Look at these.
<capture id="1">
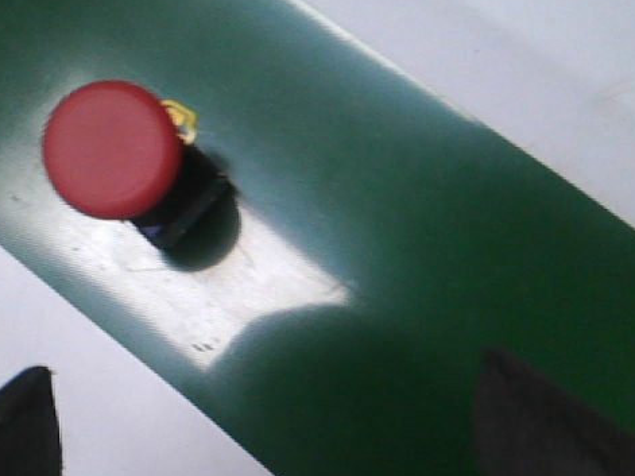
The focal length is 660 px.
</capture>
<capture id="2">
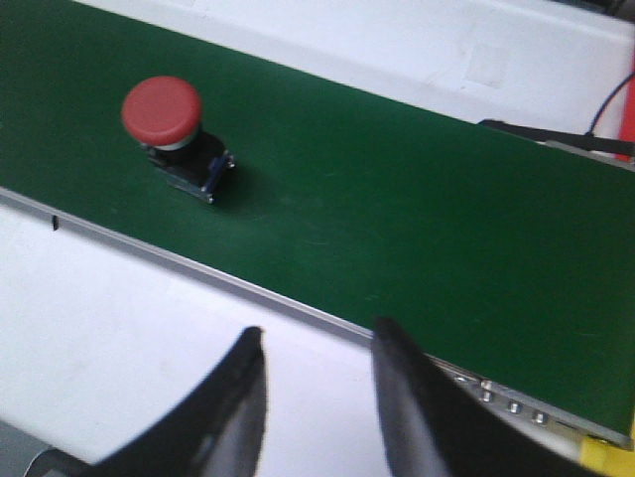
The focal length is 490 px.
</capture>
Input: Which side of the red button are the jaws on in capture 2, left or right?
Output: Right.
